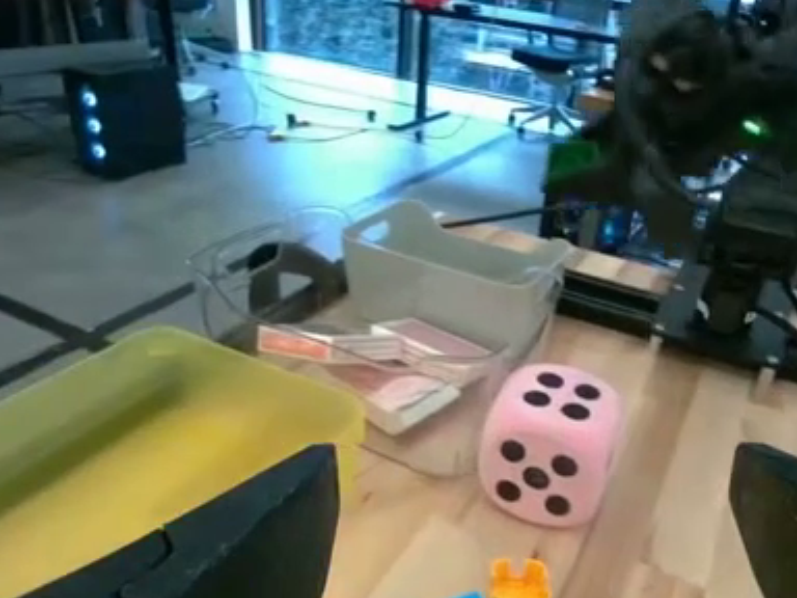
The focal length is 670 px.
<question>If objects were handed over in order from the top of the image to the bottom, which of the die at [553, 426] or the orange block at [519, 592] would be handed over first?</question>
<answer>the die</answer>
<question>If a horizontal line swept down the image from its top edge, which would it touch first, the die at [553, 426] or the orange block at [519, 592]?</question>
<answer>the die</answer>
